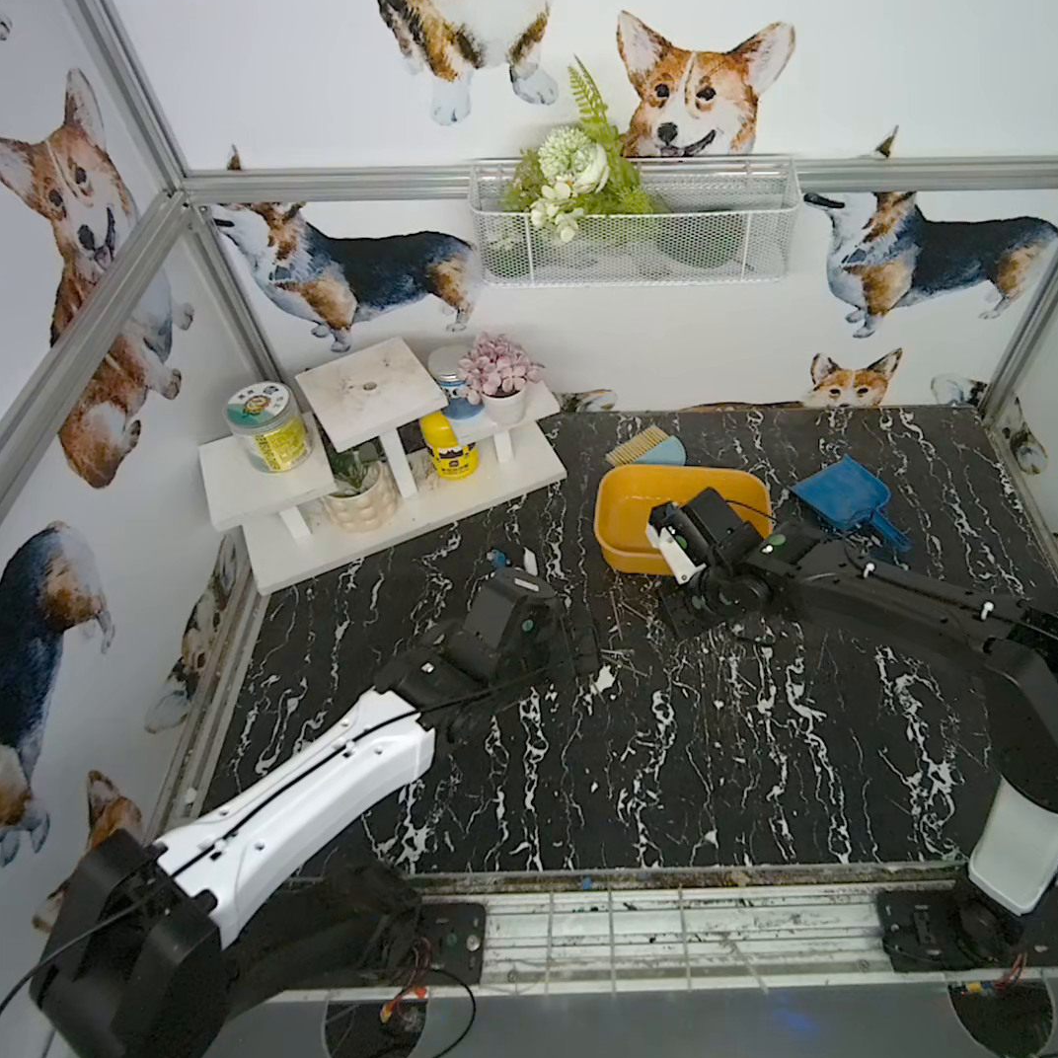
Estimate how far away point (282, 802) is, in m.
0.471
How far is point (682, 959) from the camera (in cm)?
74.5
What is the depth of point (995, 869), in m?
0.631
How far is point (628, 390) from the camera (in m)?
1.259
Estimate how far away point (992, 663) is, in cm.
48.3
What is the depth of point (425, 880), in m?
0.796
